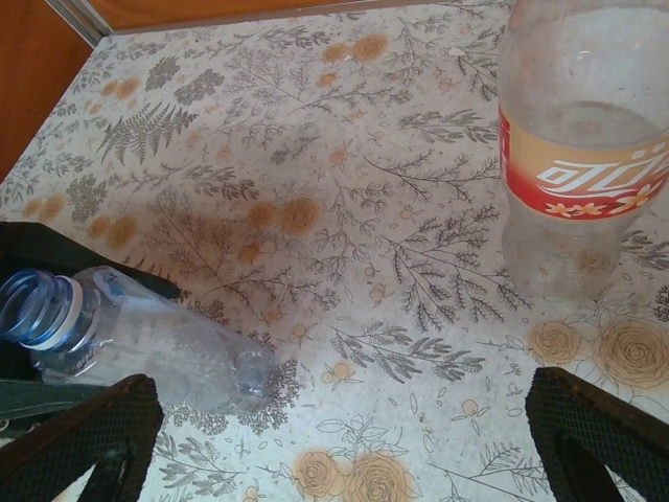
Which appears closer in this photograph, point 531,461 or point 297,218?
point 531,461

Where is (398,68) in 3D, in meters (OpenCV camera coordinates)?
(0.061, -0.182, 0.396)

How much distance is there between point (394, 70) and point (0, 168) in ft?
2.082

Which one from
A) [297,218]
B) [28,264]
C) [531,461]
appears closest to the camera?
[28,264]

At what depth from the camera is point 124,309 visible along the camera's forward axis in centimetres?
18.2

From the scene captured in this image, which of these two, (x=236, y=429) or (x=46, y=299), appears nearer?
(x=46, y=299)

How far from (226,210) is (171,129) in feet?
0.553

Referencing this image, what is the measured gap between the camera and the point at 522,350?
25.3cm

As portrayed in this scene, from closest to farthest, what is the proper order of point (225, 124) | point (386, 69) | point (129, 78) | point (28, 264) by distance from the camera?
1. point (28, 264)
2. point (386, 69)
3. point (225, 124)
4. point (129, 78)

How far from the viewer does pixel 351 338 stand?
296 millimetres

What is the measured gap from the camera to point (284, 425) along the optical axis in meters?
0.287

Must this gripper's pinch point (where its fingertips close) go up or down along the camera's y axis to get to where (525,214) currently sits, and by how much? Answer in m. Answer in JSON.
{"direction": "up", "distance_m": 0.050}

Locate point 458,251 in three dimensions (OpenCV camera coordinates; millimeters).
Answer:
(89, -2, 295)

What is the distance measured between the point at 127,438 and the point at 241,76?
47.7 cm

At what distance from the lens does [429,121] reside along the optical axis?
1.164 feet

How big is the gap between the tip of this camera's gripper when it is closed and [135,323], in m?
0.130

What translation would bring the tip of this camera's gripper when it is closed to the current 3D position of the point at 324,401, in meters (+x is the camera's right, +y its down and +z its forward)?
(-0.010, 0.070, 0.188)

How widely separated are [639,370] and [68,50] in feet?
2.919

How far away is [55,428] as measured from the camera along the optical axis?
0.217ft

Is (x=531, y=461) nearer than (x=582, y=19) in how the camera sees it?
No

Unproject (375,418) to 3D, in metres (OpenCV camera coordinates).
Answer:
(0.026, 0.108, 0.267)

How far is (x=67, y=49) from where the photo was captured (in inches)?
27.25

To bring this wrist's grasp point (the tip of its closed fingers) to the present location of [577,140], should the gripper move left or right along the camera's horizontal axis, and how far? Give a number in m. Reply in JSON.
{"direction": "right", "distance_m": 0.072}

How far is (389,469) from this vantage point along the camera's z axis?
0.824 feet

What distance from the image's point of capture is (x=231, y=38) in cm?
52.6

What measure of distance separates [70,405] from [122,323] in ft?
0.152

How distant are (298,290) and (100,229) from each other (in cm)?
27.3
